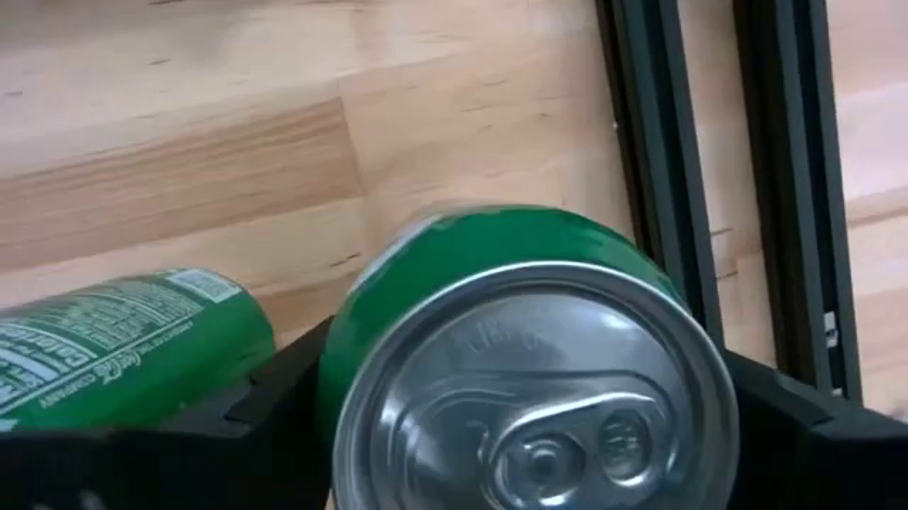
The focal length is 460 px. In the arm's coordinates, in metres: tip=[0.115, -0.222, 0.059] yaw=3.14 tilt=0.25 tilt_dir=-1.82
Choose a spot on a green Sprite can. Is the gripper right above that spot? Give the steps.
Green Sprite can: at (528, 391)
Where the gripper would land: (507, 332)
Offset right in the image: about -0.004 m
Offset up in the image: about 0.004 m
Image right, in the arm's axes = (cos(yaw), sin(yaw)) = (cos(3.14), sin(3.14)) = (-1.000, 0.002)
Image up, in the arm's axes = (-sin(yaw), cos(yaw)) = (-0.002, -1.000)
Move = offset right * image right + offset up * image up = -0.004 * (-1.000, 0.002) + 0.004 * (-0.002, -1.000) = (0.004, -0.004) m
Target = tip + move = (0.115, -0.222) + (0.004, -0.004) = (0.119, -0.226) m
Length of the move = sqrt(0.004^2 + (-0.004)^2) = 0.006 m
Lined up (within 0.02 m)? 0.006 < 0.02, so yes
